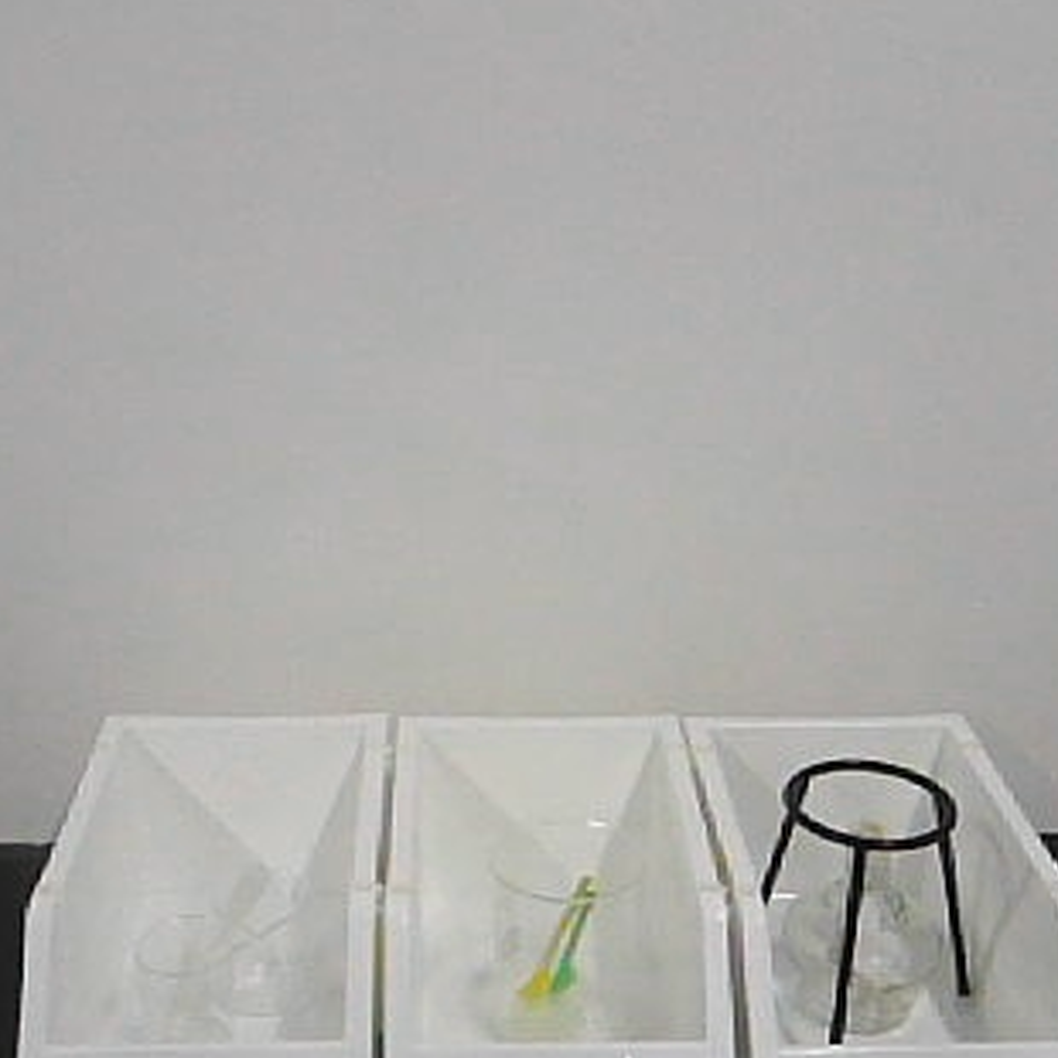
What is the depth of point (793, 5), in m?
0.832
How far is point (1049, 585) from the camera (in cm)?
96.1
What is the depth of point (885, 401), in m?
0.911
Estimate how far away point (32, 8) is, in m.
0.828
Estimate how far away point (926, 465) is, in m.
0.923
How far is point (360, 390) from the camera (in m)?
0.904
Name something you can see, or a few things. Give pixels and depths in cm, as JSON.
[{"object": "beaker in middle bin", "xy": [547, 902], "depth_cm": 93.6}, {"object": "black wire tripod stand", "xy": [834, 766], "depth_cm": 91.4}, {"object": "glass flask in right bin", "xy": [895, 981], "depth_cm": 85.8}, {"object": "glassware in left bin", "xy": [196, 974], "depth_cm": 87.5}]
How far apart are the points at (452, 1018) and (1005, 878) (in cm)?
28.5
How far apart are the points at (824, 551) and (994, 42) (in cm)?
27.5
